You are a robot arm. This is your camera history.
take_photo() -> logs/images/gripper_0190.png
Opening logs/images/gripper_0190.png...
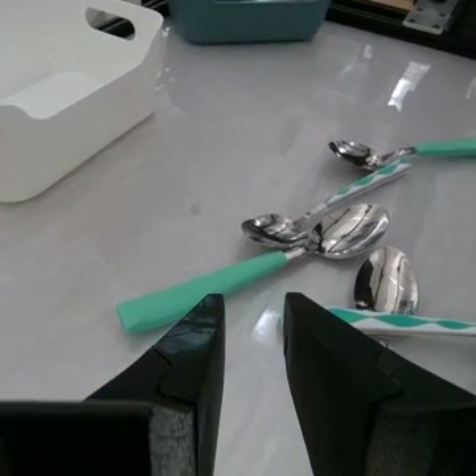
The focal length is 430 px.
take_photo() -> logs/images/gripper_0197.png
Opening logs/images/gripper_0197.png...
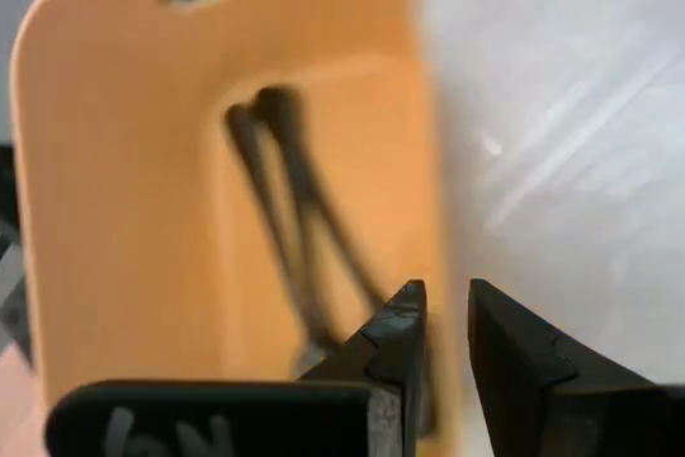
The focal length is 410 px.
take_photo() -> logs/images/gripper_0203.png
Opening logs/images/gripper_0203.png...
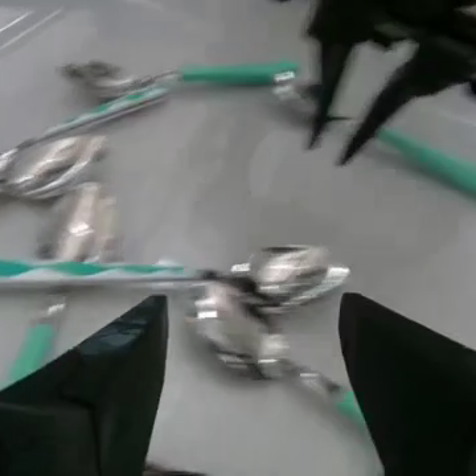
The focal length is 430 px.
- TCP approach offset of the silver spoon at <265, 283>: 10.1 cm
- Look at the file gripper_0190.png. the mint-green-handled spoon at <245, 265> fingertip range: 15.8 cm
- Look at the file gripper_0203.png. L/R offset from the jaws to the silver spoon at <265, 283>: right 1.8 cm
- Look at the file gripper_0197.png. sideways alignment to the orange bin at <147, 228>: left 12.4 cm
